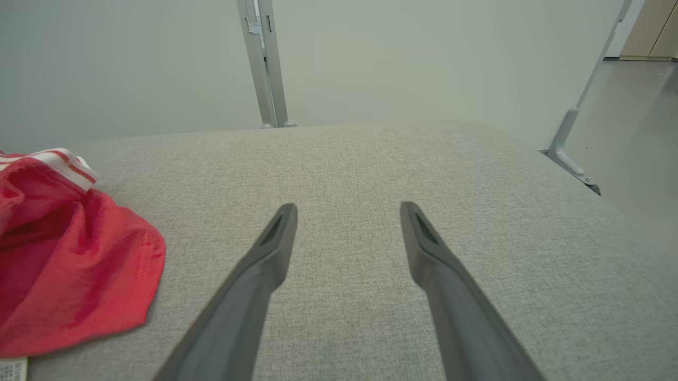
Would you say the spot at pixel (95, 216) is behind the spot at pixel (490, 104), depth-wise, from the camera's view? Answer in JSON.
=> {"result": false}
Check whether the distance from the camera to the spot at pixel (309, 216) is below 60 cm. Answer in JSON.
=> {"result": true}
Find the distance between the spot at pixel (95, 216) and the spot at pixel (67, 292). Answer in centimetres. Answer in JSON.
=> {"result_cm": 6.0}
What's the depth to the spot at pixel (603, 320), in centimetres? Answer in JSON.
=> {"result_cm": 16.8}
I'd like the distance from the camera to the spot at pixel (582, 273). Answer in centimetres. Answer in JSON.
=> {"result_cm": 19.6}
Range to the spot at pixel (67, 292), in centimetres? Answer in JSON.
=> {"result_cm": 15.6}
Please tell me the depth of the spot at pixel (176, 321) as seen from the camera. Answer in centimetres. Answer in JSON.
=> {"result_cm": 16.8}
